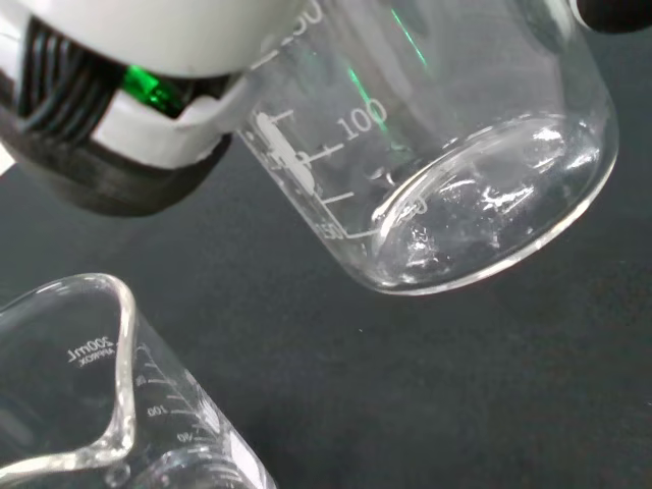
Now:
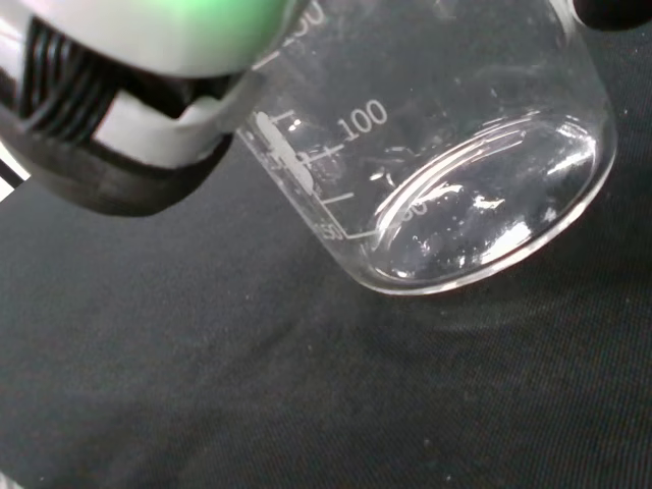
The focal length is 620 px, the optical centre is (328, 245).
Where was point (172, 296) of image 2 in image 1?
[294, 309]
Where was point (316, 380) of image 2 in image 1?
[434, 400]
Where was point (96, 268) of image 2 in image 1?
[202, 262]
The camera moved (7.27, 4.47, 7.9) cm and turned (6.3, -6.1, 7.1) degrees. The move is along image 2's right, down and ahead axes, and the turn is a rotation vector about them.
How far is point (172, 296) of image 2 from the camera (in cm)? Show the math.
Same point in image 1: (294, 309)
Lens distortion: small
With the camera's turn undone = (294, 309) rotated by (-6.3, 6.1, -7.1) degrees = (373, 379)
Parallax in x = 373 - 172 = 201 px
Pixels from centre = 373 - 328 = 45 px
Depth = (focal length * move right - pixels from centre * move ahead) / parallax = (620 * 7.27 - 45 * 7.9) / 201 = (4507.4 - 355.5) / 201 = 4151.9 / 201 = 20.7 cm
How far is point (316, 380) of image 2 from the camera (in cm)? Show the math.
Same point in image 1: (434, 400)
Lens distortion: small
With the camera's turn undone = (434, 400) rotated by (-6.3, 6.1, -7.1) degrees = (532, 460)
Parallax in x = 532 - 316 = 216 px
Pixels from centre = 532 - 328 = 204 px
Depth = (focal length * move right - pixels from centre * move ahead) / parallax = (620 * 7.27 - 204 * 7.9) / 216 = (4507.4 - 1611.6) / 216 = 2895.8 / 216 = 13.4 cm
